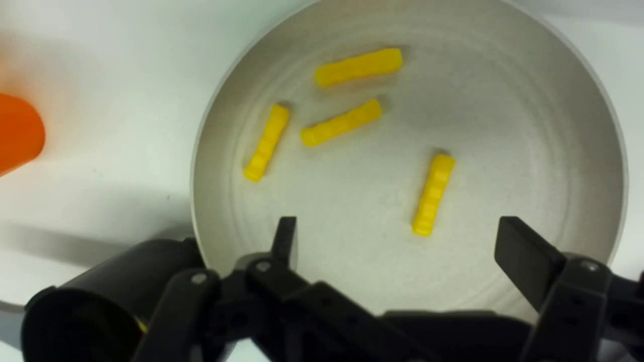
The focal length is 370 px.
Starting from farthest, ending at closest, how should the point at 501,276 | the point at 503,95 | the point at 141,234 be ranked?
1. the point at 141,234
2. the point at 501,276
3. the point at 503,95

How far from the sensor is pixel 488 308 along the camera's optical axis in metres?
0.25

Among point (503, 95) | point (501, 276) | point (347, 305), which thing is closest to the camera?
point (347, 305)

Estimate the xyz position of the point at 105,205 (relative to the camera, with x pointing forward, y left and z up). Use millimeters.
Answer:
(283, 167, -18)

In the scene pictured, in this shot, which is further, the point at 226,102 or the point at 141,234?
the point at 141,234

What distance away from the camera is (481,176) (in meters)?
0.23

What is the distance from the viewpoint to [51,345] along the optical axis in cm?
23.8

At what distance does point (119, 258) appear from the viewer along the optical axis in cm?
23.8

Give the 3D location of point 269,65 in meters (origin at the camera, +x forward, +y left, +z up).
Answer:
(0.225, 0.033, 0.071)

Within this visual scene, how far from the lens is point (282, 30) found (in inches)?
8.33

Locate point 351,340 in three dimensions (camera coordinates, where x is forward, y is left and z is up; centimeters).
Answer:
(7.9, -0.6, -3.4)

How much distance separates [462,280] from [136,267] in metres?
0.21

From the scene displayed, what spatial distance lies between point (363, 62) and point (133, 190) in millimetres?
192

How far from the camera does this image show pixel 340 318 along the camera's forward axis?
0.282ft

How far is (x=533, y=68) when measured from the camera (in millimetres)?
205

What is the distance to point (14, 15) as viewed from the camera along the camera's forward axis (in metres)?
0.26

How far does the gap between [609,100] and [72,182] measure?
1.158ft

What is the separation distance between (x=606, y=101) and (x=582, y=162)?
0.04 m

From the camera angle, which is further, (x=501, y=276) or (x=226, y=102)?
(x=501, y=276)

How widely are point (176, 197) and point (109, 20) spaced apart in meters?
0.13

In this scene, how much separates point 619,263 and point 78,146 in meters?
0.38

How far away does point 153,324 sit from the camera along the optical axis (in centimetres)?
9.0

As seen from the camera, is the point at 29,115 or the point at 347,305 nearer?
the point at 347,305
